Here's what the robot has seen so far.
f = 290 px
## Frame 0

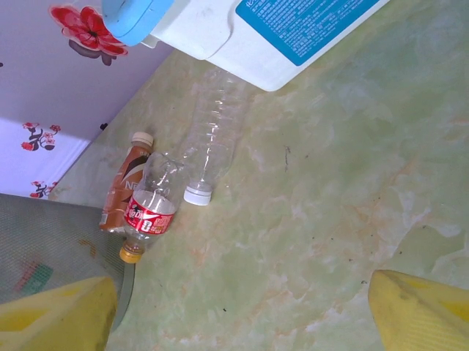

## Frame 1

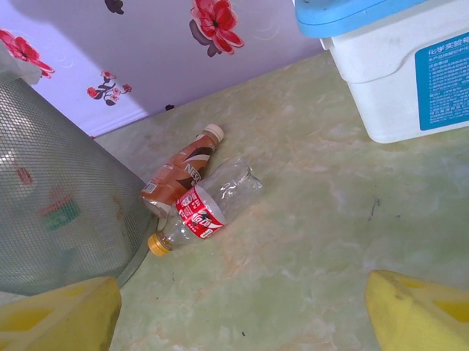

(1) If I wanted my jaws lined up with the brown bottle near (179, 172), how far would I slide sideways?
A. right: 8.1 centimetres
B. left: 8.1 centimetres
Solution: B.
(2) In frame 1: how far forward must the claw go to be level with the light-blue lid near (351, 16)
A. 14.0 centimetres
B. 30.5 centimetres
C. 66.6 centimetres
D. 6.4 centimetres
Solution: A.
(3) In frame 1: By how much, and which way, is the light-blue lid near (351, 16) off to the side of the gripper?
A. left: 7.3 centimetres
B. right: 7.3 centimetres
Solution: B.
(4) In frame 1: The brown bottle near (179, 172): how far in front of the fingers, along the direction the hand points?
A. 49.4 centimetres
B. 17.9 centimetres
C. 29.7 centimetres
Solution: C.
